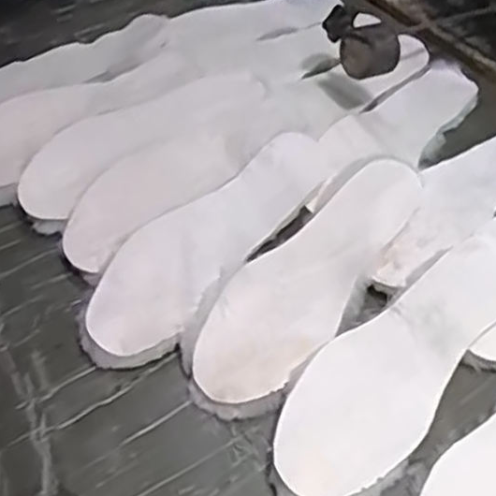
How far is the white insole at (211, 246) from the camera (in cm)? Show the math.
Edge pixels: (300, 134), (91, 358)
Real size ~ 25.9 cm
Size in pixels = sqrt((300 - 91)**2 + (358 - 134)**2) = 306 px
Focal length ~ 710 px
Depth = focal length * real size / size in pixels = 710 * 25.9 / 306 = 60.1 cm
